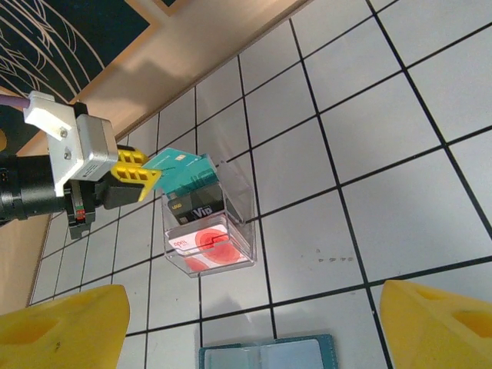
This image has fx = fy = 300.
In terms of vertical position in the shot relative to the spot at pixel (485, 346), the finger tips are further up.
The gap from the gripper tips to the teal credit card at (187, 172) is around 29 centimeters.
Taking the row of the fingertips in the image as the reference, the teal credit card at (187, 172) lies above it.
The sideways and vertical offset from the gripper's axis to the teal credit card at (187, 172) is 7 centimeters left and 7 centimeters down.
